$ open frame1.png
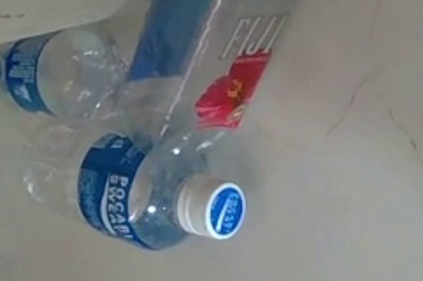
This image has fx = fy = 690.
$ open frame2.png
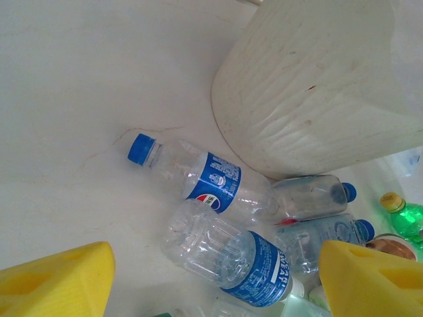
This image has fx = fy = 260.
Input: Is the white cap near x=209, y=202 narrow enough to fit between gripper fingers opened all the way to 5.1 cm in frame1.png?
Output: yes
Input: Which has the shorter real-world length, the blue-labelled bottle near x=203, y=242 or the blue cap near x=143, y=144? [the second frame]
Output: blue cap
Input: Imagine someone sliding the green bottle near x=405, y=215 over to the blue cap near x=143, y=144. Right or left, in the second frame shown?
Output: left
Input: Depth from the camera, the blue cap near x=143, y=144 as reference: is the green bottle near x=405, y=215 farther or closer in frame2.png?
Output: farther
